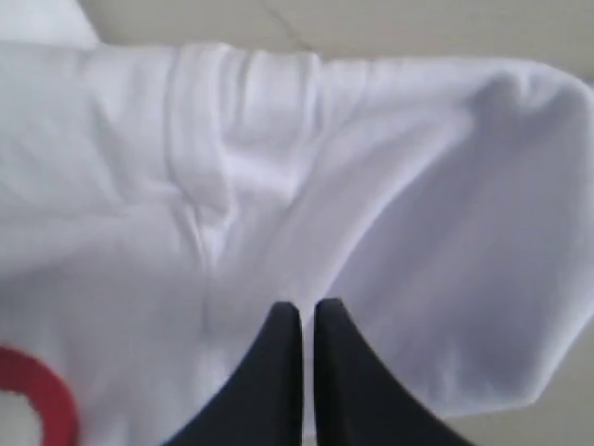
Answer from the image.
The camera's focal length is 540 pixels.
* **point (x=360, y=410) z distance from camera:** 0.08 metres
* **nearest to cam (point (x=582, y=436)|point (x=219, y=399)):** point (x=219, y=399)
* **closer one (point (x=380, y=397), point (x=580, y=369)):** point (x=380, y=397)
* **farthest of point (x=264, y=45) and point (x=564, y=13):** point (x=264, y=45)
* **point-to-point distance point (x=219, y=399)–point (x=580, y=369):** 0.09 metres
